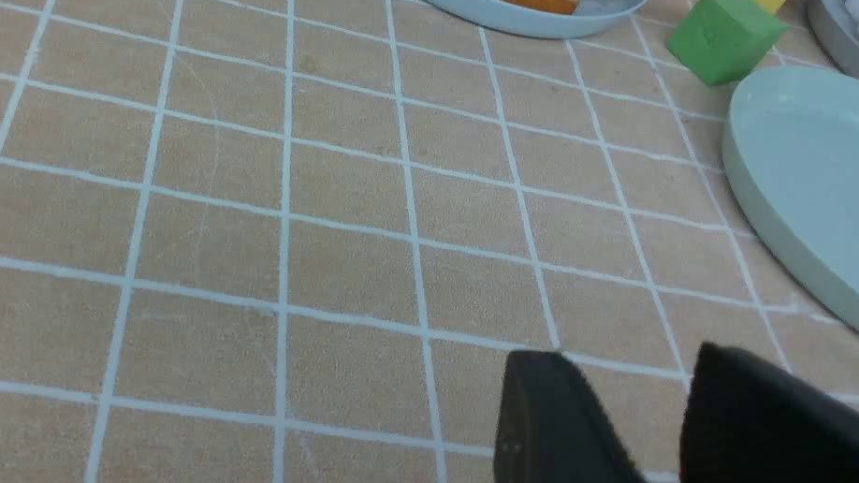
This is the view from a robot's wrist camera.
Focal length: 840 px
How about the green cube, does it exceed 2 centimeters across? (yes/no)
Yes.
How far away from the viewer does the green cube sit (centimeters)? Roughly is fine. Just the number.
42
